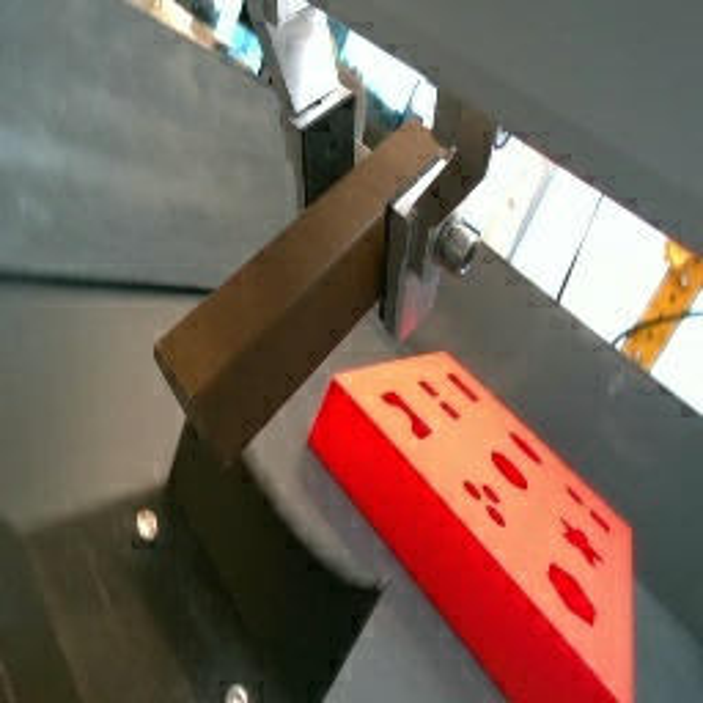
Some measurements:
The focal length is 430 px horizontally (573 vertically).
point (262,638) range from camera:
195 millimetres
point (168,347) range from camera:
107 millimetres
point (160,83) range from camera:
407 millimetres
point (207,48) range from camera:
464 millimetres
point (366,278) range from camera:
129 millimetres
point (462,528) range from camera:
271 millimetres
